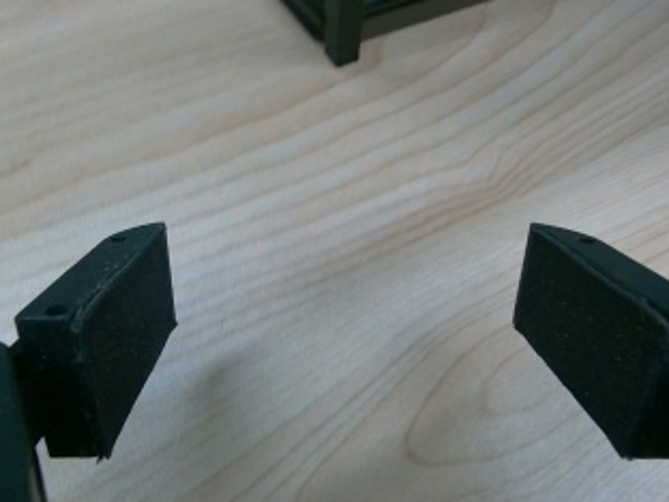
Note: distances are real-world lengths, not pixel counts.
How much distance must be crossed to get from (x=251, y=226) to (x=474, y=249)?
64mm

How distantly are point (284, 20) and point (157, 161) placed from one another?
85 millimetres

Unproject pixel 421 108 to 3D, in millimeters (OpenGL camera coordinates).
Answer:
(30, 50, -164)

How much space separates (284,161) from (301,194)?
1.4 centimetres

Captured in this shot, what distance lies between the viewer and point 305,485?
0.101 meters

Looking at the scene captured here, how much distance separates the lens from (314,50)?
0.177 m

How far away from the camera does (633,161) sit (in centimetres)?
15.6

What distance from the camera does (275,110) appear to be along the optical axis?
0.159m

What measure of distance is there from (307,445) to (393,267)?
0.171 ft

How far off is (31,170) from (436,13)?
6.35 inches

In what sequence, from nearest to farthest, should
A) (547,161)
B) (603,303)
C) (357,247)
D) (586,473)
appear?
(603,303)
(586,473)
(357,247)
(547,161)

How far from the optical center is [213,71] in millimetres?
168

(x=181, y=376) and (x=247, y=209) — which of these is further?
(x=247, y=209)

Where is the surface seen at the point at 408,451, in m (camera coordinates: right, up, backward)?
(0.017, -0.045, -0.106)

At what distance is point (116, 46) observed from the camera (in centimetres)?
17.2

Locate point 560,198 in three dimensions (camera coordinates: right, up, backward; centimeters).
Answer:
(6.9, 1.6, -14.7)

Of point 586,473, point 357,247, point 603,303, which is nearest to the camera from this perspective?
point 603,303

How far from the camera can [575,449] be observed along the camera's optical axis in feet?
0.357

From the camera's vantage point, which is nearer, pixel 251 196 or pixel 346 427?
pixel 346 427

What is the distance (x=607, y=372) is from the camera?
0.261 feet

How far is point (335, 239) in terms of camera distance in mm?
134

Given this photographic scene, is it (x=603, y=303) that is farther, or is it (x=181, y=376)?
(x=181, y=376)
